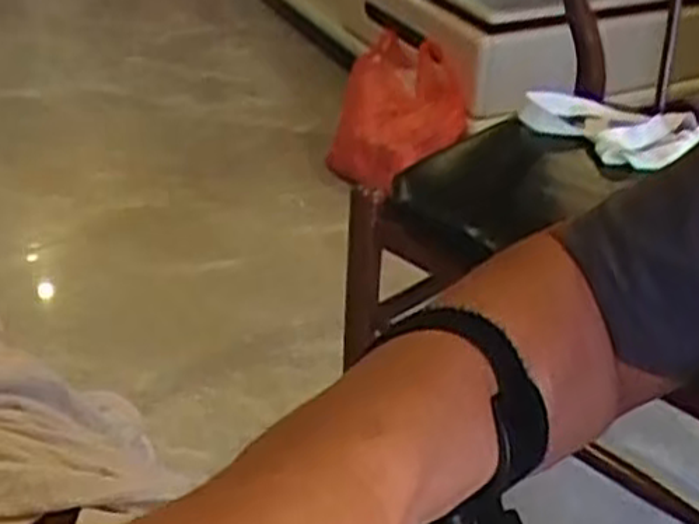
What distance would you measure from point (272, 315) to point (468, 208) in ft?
1.68

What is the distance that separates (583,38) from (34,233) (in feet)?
2.90

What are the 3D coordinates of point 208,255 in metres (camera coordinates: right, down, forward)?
(-0.215, -0.010, 1.411)

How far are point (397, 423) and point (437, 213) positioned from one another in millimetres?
602

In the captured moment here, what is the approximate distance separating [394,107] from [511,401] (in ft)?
3.84

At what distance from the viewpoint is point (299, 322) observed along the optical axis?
50.61 inches

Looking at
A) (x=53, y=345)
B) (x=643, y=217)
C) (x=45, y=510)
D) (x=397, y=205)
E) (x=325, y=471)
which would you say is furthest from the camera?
(x=53, y=345)

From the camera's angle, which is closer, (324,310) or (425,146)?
(324,310)

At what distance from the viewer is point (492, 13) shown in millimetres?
1526

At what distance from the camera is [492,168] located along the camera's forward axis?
0.90 metres

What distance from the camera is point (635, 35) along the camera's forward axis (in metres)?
1.50

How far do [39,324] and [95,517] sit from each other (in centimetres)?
50.8

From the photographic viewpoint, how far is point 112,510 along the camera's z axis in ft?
2.69

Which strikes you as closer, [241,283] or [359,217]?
[359,217]

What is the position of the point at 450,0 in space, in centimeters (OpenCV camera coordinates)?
(16.3, -42.1, 148.1)

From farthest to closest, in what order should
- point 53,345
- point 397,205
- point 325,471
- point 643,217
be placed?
point 53,345, point 397,205, point 643,217, point 325,471

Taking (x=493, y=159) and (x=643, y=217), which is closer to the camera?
(x=643, y=217)

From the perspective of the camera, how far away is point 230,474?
0.21m

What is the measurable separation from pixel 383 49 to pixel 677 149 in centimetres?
70.4

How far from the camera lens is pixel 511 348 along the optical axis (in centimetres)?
30.8

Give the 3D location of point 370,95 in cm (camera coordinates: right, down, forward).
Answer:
(3.2, -25.4, 140.7)

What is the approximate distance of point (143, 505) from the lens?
0.83m

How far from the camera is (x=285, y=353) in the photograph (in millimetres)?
1259
